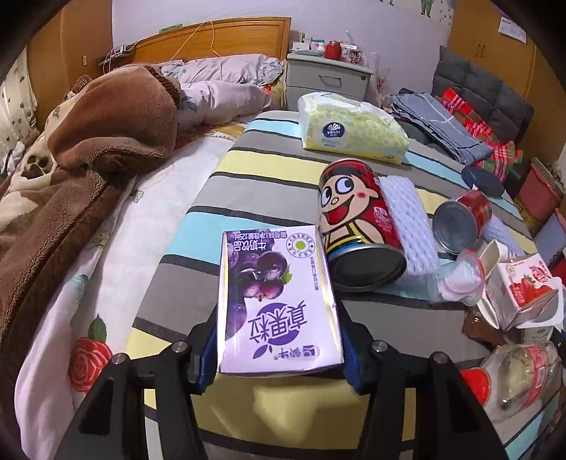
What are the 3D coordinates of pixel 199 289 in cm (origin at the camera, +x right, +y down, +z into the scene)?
(-5.1, 2.7, 13.0)

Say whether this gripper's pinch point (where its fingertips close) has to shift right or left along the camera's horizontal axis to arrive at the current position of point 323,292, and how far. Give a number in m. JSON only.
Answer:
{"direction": "right", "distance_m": 0.019}

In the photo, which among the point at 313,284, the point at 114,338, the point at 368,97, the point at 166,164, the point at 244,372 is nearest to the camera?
the point at 244,372

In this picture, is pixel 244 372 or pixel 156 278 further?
pixel 156 278

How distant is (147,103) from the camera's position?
0.994 feet

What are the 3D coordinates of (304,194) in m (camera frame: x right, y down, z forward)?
(0.021, -0.047, 0.189)

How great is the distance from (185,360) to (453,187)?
36.2cm

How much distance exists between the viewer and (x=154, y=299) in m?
0.12

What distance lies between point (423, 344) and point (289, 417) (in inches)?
3.87

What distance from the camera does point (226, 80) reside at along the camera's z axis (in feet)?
2.41

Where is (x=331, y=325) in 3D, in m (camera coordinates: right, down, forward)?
(0.021, 0.032, 0.084)

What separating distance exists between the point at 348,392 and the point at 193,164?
1.452ft

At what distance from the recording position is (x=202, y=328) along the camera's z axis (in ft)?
0.28

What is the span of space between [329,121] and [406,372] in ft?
0.77

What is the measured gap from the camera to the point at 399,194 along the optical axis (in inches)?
6.12

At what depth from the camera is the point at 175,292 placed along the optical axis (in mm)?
126

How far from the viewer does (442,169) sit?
266 millimetres

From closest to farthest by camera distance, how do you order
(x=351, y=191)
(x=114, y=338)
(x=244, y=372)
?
(x=244, y=372) → (x=351, y=191) → (x=114, y=338)

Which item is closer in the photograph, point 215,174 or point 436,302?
point 436,302

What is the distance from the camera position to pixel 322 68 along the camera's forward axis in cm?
71.3

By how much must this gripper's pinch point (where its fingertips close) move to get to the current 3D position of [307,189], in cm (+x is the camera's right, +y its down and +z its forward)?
(2.5, -8.8, 6.3)

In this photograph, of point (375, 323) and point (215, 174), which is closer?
point (375, 323)

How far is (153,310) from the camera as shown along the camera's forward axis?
11.7cm

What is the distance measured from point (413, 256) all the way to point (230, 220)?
0.440ft

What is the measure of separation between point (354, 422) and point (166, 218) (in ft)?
1.13

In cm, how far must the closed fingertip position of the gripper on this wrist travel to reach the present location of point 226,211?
8.7

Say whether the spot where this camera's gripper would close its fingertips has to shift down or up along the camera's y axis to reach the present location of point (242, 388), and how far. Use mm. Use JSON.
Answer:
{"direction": "down", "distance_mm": 41}
